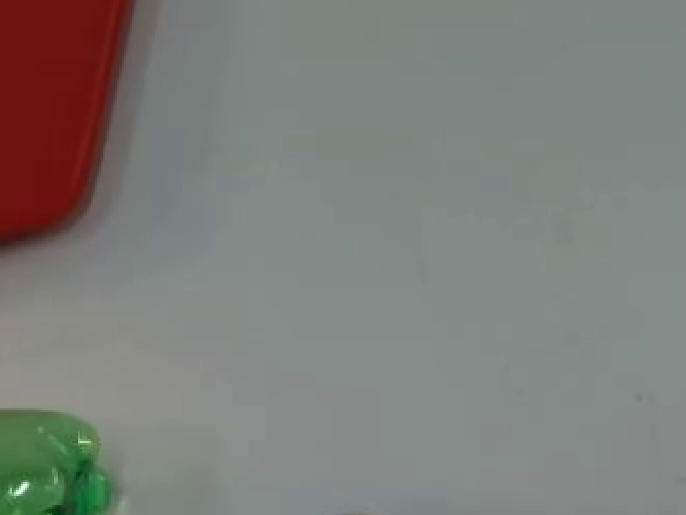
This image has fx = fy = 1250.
How far does the camera sit from the surface at (458, 143) (mm)?
546 mm
So how far away from us is the surface at (491, 192) in this picture (mm)?
525 mm
Not the pixel distance, the real one: how far is the surface at (417, 112) from the surface at (586, 139) (mm)?
77 mm
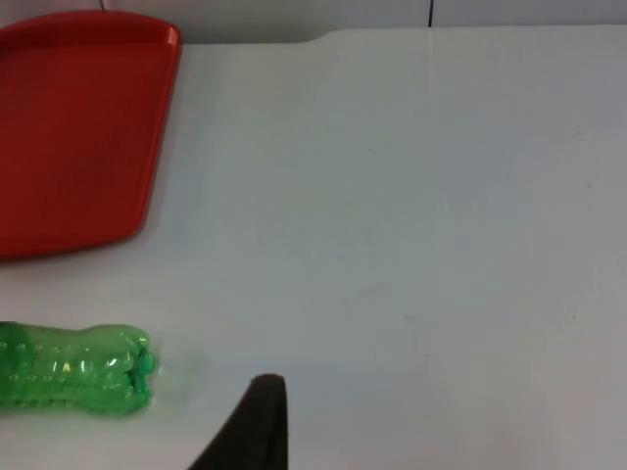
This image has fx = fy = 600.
How far does the camera sit from the surface at (55, 232) (mm)?
532 mm
So how far away from us is the surface at (277, 201) in this picture (mm)?
547 mm
Not the pixel distance, the real one: how far is the surface at (122, 35) from the surface at (277, 201) (mm)?
336 mm
